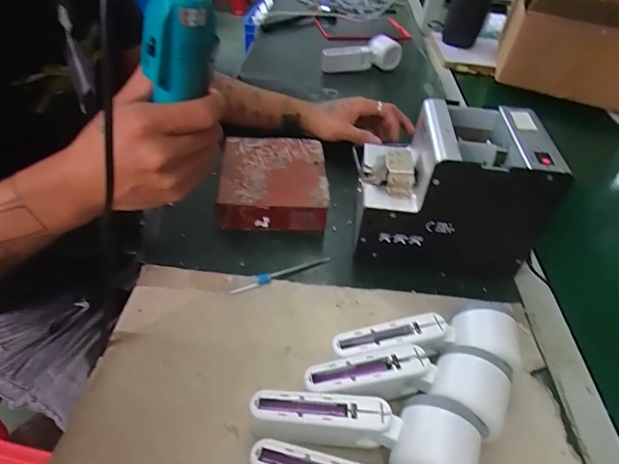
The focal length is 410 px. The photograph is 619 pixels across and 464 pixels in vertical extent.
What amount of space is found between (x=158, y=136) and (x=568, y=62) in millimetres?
791

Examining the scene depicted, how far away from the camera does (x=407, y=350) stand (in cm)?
34.7

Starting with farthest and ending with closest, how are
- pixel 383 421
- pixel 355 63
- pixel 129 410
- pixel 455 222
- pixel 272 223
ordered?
pixel 355 63 → pixel 272 223 → pixel 455 222 → pixel 129 410 → pixel 383 421

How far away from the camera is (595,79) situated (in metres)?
0.779

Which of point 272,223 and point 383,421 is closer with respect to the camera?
point 383,421

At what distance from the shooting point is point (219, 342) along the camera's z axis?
1.240ft

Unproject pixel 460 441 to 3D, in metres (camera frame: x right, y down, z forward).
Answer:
(0.104, 0.145, 0.286)

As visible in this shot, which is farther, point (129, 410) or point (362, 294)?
point (362, 294)

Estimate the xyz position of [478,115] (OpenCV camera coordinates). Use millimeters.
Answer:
(190, -131, 465)

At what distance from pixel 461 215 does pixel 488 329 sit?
0.114 metres

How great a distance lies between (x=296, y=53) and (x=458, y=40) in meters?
0.391

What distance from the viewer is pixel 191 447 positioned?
0.315 m

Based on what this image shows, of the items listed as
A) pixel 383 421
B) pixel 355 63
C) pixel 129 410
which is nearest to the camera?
pixel 383 421

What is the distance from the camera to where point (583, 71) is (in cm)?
77.5

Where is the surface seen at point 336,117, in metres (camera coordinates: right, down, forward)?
(0.039, -0.164, 0.591)

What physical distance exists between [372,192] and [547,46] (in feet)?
1.854

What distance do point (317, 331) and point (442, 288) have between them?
0.524 ft

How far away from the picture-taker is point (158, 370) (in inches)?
14.12

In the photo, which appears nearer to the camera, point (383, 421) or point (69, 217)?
point (383, 421)

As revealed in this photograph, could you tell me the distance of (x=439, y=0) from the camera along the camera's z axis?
0.979 m

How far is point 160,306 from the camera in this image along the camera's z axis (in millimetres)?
404

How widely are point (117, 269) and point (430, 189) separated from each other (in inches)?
16.90

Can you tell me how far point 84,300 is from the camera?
53.0 cm
